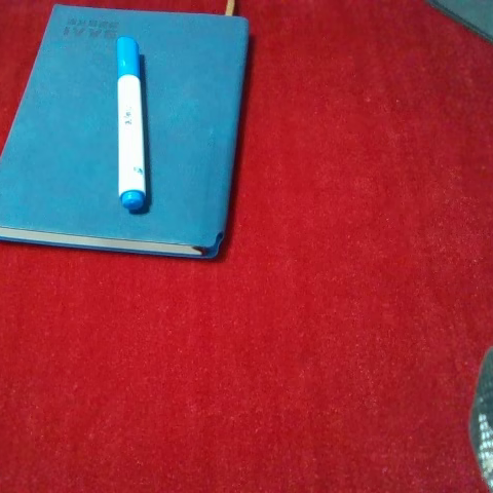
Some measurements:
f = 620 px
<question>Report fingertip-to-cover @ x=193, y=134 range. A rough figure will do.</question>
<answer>31 cm.</answer>
